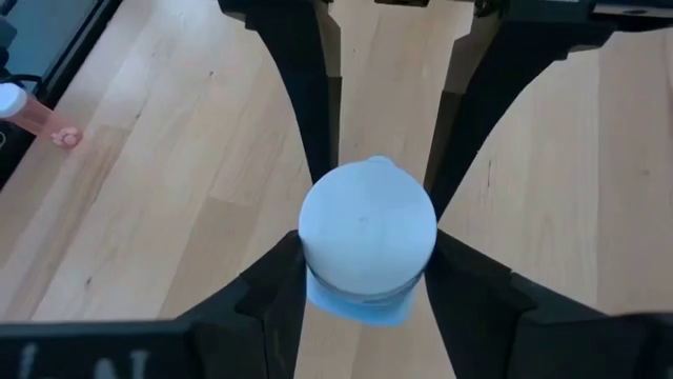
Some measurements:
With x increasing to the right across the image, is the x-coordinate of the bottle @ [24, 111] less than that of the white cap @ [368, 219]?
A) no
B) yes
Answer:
B
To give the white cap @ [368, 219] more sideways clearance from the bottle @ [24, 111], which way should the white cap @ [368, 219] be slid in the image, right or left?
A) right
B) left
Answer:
A
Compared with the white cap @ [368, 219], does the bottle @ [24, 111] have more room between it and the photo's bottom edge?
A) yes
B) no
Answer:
A
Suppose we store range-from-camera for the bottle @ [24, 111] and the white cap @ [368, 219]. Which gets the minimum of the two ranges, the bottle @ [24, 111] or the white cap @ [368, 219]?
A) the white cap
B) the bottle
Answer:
A
